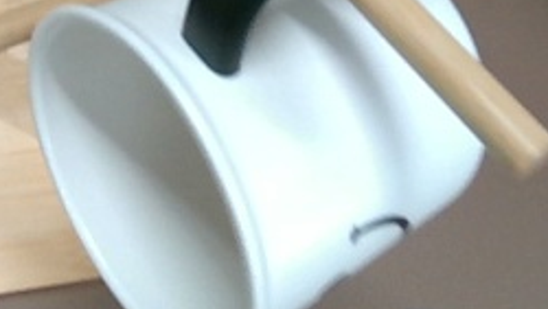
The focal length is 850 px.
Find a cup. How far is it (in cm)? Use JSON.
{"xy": [244, 143], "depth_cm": 17.4}
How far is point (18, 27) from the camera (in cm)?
24.2
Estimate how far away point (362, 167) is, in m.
0.189
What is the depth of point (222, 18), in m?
0.171
